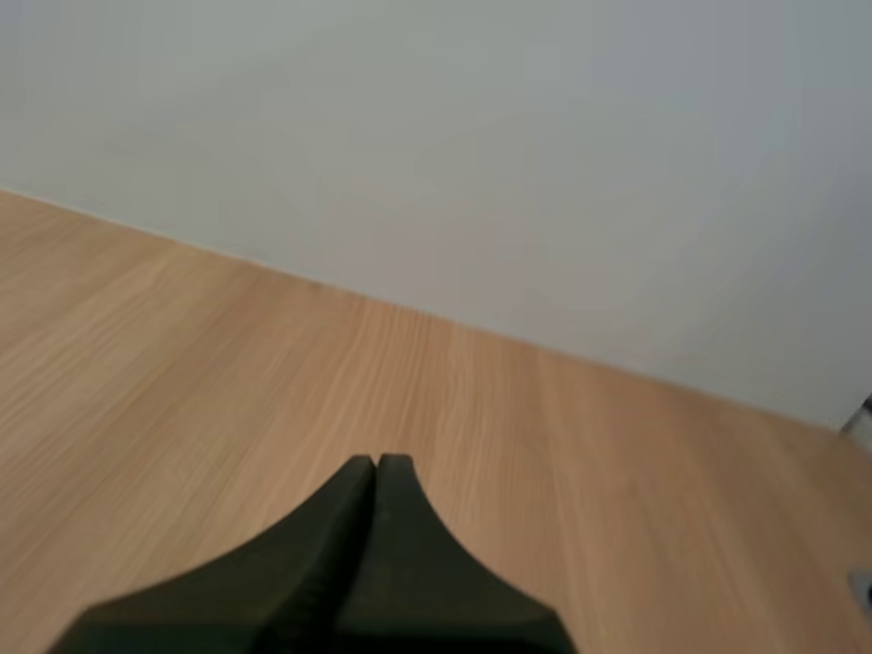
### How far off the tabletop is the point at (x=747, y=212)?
It's 171 mm up.

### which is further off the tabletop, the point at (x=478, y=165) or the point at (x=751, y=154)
It's the point at (x=751, y=154).

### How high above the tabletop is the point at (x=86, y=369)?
Its height is 0 mm.

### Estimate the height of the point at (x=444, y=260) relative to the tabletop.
It's 55 mm up.

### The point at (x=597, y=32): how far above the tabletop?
Its height is 256 mm.

